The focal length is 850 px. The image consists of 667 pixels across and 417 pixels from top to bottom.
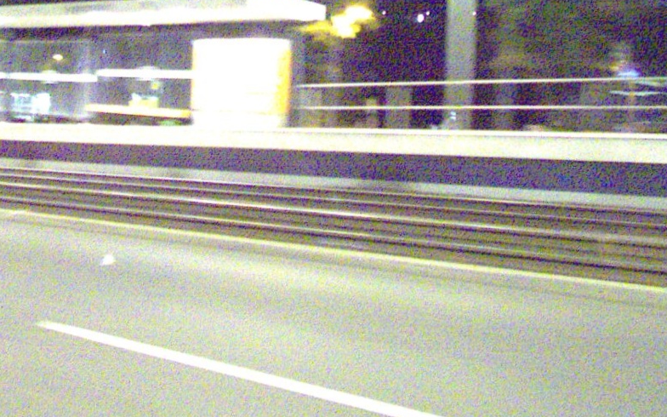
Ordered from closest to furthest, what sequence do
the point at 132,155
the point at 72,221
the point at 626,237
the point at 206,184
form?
the point at 72,221 < the point at 626,237 < the point at 206,184 < the point at 132,155

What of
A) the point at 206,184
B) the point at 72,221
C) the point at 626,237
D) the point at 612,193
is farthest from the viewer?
the point at 206,184

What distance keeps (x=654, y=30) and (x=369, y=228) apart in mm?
38528

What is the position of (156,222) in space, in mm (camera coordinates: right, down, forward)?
(-2137, 201, 10271)

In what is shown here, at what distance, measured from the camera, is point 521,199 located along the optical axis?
1485 cm

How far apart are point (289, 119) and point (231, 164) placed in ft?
6.39

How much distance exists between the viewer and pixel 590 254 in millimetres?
9424

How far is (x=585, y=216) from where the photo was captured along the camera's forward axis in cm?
1305

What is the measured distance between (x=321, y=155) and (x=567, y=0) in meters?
14.2

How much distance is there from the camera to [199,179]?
17.9 m

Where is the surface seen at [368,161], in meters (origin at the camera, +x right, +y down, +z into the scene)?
(0.60, -0.85, 16.02)

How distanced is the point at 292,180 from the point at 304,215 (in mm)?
5859

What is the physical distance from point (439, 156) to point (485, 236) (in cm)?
478

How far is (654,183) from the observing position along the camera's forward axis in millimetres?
13932

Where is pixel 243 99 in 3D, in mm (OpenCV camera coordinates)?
(-1953, -2314, 18744)

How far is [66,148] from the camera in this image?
19716mm

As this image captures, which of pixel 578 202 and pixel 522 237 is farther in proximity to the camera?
pixel 578 202

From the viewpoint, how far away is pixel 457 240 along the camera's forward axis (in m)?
10.1

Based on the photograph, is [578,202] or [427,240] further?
[578,202]

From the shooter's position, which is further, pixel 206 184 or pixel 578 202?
pixel 206 184

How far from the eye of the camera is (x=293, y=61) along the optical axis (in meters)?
18.4

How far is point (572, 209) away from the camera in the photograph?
13.1 m

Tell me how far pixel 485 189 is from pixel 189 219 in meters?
5.68
